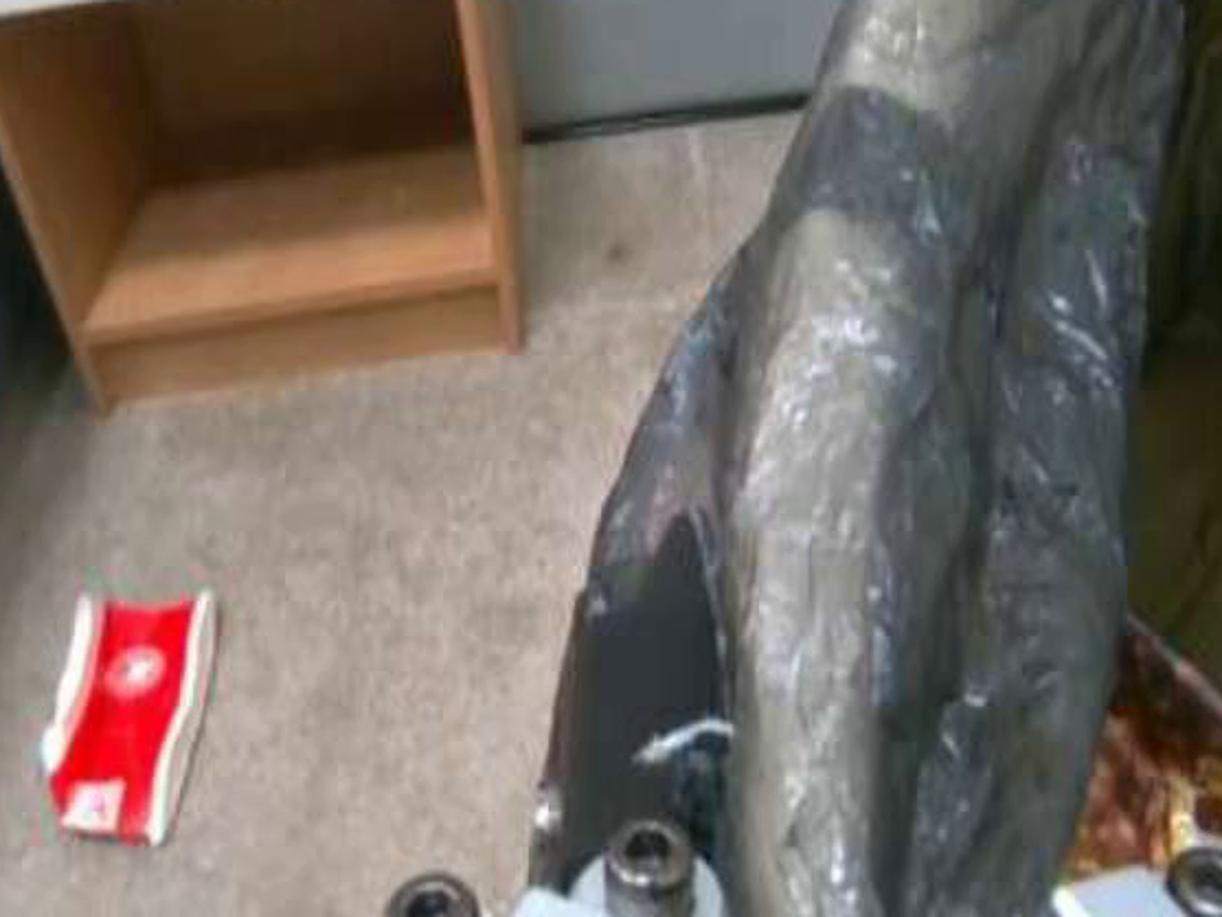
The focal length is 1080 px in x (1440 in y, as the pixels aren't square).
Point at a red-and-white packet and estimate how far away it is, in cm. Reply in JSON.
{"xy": [115, 751], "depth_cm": 71.9}
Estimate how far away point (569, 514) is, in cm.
82.5
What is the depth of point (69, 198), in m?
0.923
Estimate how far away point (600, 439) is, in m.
0.875
